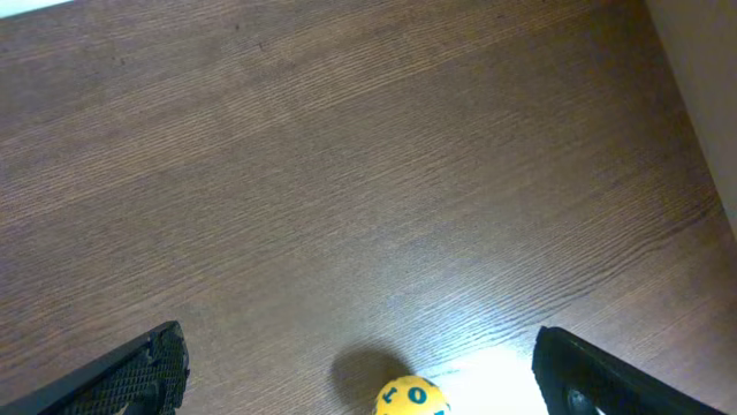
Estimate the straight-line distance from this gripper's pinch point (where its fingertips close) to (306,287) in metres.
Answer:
0.236

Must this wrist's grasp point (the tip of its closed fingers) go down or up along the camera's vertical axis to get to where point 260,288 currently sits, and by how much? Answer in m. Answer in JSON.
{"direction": "down", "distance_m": 0.035}

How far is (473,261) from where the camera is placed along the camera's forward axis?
1.174 feet

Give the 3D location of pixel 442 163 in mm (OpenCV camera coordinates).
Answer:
(74, -41, 357)

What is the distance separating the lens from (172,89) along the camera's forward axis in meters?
0.310

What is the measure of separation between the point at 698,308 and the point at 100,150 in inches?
24.19

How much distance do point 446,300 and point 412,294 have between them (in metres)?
0.034

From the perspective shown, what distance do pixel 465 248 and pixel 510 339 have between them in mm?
100

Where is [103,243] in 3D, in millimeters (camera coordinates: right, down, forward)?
(-206, 30, 292)

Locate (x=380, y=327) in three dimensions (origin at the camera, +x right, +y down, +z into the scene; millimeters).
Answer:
(14, 109, 335)

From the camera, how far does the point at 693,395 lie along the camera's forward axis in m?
0.403

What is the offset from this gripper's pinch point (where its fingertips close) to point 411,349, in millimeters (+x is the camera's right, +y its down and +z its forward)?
(42, 96, 245)

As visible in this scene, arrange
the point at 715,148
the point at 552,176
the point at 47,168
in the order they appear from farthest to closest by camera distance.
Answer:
the point at 715,148
the point at 552,176
the point at 47,168

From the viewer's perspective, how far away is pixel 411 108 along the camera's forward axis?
354mm

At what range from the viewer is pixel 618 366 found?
2.75 inches

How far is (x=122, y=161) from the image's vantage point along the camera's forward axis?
0.298 meters

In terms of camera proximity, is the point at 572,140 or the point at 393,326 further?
the point at 572,140

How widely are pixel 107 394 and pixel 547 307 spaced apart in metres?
0.388

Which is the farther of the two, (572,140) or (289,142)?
(572,140)

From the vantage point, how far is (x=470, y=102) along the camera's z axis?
0.368 metres

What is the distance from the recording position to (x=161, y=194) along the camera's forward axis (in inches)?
11.93

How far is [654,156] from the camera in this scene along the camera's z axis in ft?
1.353

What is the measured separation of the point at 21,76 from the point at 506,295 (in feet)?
1.480

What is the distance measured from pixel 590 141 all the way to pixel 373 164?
24.0cm

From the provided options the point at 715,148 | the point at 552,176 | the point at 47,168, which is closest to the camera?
the point at 47,168

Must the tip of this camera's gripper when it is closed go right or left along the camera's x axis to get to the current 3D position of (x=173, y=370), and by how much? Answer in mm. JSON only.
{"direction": "left", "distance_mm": 46}

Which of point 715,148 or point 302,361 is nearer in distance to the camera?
point 302,361
